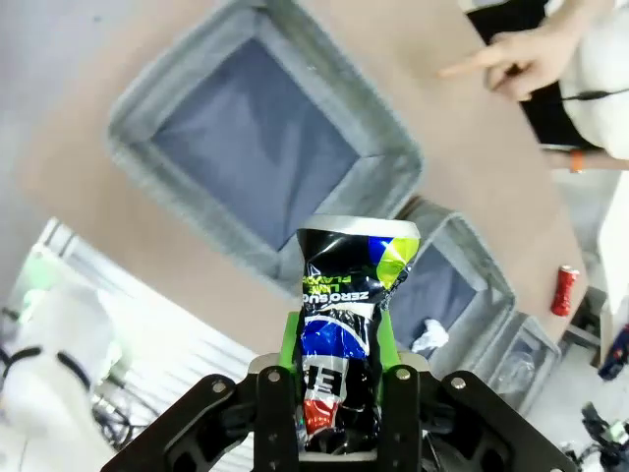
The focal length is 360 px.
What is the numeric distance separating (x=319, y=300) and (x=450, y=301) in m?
0.517

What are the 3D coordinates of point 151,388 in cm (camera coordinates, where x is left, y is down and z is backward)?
(29.8, 26.5, -55.1)

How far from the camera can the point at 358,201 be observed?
44.7 centimetres

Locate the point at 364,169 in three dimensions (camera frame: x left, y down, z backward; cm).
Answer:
(-5.8, -9.1, -44.7)

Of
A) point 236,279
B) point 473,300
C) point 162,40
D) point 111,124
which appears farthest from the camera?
point 473,300

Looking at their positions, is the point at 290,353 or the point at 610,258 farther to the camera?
the point at 610,258

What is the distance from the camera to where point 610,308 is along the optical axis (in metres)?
1.085

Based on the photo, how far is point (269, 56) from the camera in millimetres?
367

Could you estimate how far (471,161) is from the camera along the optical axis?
1.756 feet

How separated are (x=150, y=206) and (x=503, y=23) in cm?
69.0

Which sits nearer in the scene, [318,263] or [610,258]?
[318,263]

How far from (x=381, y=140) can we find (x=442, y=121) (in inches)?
5.19

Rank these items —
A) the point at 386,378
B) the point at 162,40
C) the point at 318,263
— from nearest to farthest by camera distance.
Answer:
the point at 386,378, the point at 318,263, the point at 162,40

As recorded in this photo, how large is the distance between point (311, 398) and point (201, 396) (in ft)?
0.125

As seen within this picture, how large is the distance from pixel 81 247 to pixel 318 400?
19.64 inches

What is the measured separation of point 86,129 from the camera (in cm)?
31.2

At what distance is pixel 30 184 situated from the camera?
0.296 metres

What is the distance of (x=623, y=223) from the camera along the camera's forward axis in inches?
37.14

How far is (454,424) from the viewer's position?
9.3 cm

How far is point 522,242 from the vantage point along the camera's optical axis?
2.124 feet

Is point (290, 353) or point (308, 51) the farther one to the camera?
point (308, 51)

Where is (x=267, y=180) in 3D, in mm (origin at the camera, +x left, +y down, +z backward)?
(59, -70, -407)

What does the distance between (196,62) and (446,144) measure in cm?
37.1
